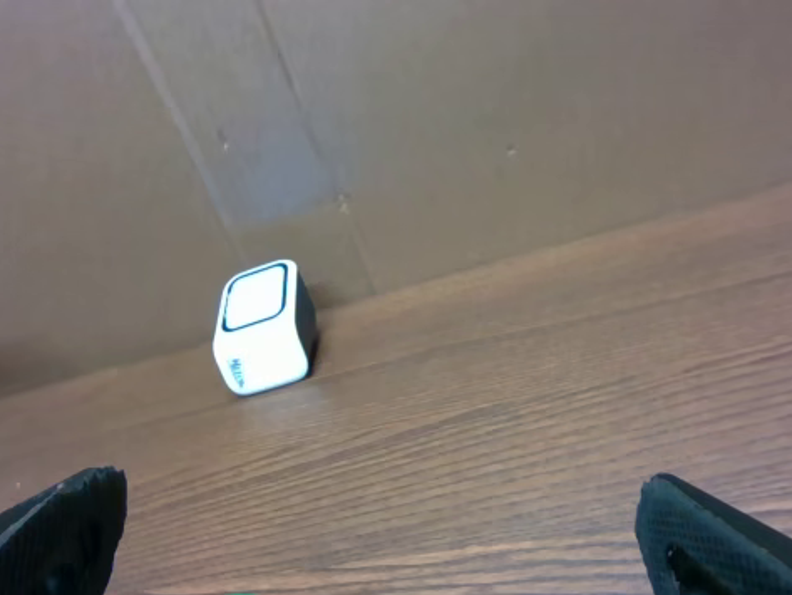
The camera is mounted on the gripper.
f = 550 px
Camera distance of the boxy white scanner? Use mm.
525 millimeters
Should the hand be moved left or right to match up with the boxy white scanner?
Left
